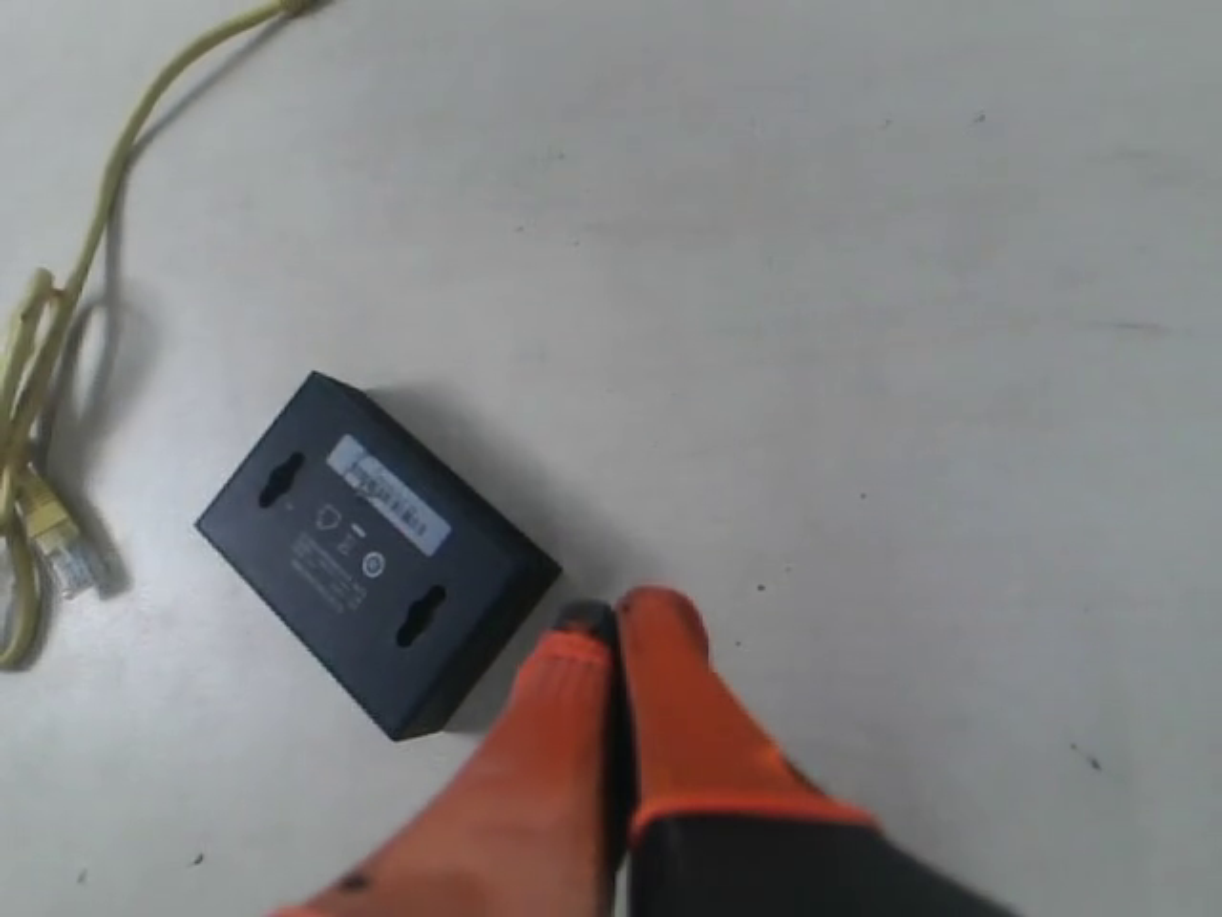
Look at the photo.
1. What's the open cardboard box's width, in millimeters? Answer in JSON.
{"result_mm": null}
